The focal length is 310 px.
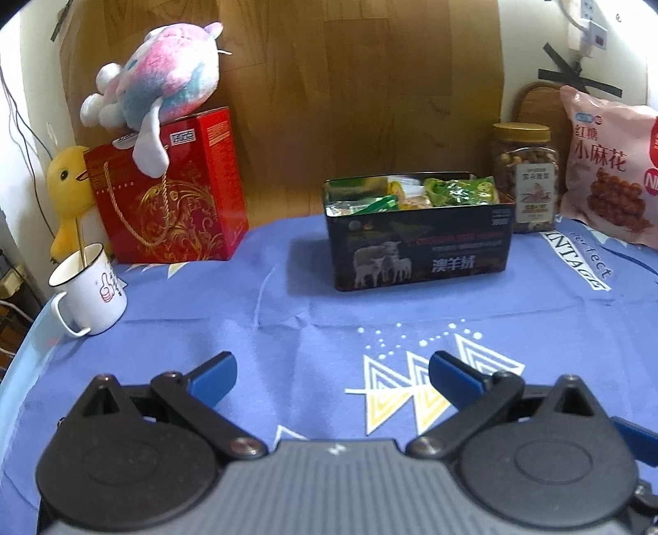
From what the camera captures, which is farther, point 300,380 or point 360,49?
point 360,49

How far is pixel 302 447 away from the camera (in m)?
0.060

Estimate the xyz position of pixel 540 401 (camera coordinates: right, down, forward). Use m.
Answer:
(0.062, 0.036, 0.073)

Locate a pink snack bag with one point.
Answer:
[608,173]

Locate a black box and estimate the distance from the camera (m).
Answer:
(419, 251), 0.295 m

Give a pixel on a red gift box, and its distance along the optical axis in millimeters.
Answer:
[172,193], 335 millimeters

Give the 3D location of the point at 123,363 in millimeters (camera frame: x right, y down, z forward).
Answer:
(-223, 84, 254)

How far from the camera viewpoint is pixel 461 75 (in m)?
0.345

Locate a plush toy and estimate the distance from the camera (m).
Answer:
(161, 82), 0.236 m

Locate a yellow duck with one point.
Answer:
[66,193]

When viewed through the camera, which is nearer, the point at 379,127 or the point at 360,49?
the point at 360,49

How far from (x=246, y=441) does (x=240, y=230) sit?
1.318 feet

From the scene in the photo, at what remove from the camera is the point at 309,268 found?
1.151 feet

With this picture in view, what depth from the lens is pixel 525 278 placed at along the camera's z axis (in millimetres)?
301

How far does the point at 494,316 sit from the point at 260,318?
0.224 meters

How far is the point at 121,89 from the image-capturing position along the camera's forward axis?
23.4 centimetres

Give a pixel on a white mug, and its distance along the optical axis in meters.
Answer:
(88, 288), 0.263 meters

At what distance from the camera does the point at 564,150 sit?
38.0 cm

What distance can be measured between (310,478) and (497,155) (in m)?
0.452

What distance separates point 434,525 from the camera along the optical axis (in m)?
0.037

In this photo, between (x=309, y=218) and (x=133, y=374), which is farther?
(x=309, y=218)

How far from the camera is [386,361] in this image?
0.242 metres

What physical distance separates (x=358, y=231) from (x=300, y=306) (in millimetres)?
91
